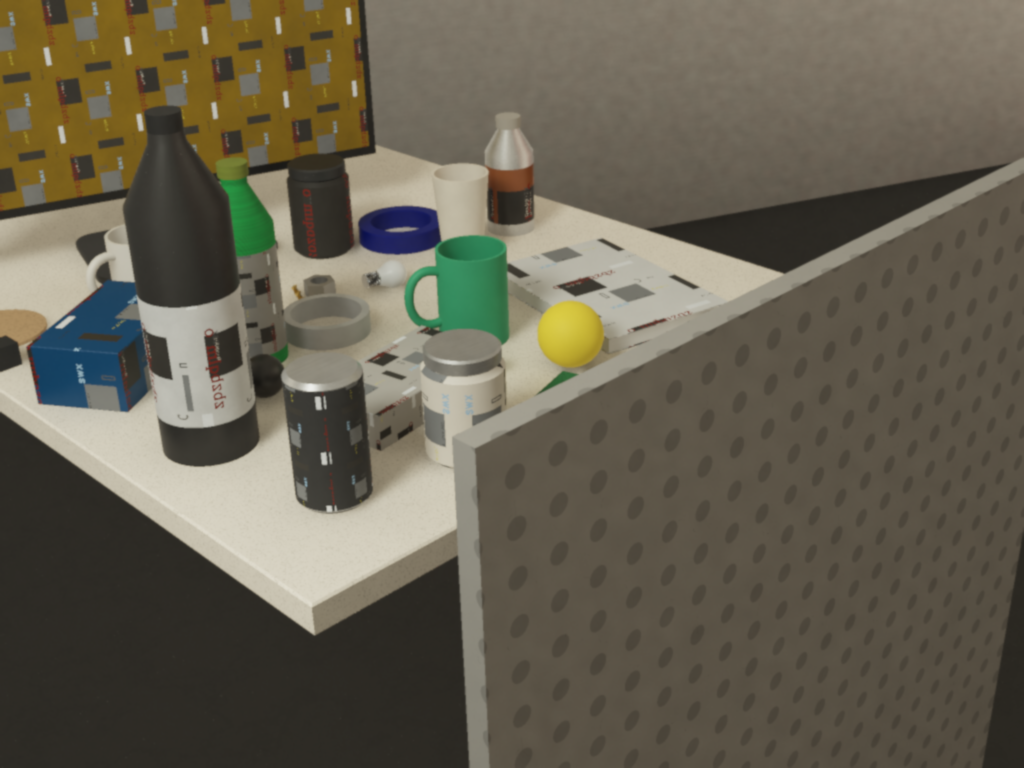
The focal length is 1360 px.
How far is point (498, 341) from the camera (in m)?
1.18
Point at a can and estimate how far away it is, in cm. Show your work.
Location: (328, 432)
Opposite edges: (319, 353), (338, 512)
Span in pixels = √((338 − 319)² + (512 − 353)²) = 160 px
Actual span ≈ 13.3 cm
Depth = focal length × actual span ÷ span in pixels = 1360 × 13.3 ÷ 160 = 113.0 cm
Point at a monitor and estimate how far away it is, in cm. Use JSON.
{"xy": [184, 57], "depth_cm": 159.3}
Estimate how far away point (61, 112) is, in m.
1.55
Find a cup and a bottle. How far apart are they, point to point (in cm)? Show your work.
Cup: at (460, 199), depth ≈ 157.3 cm
Bottle: at (509, 179), depth ≈ 165.9 cm
Gap across the image ≈ 6.7 cm
Depth gap = 165.9 − 157.3 = 8.6 cm
Total distance = √(gap across the image² + depth gap²) = √(6.7² + 8.6²) = 10.9 cm
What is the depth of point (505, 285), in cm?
139.8
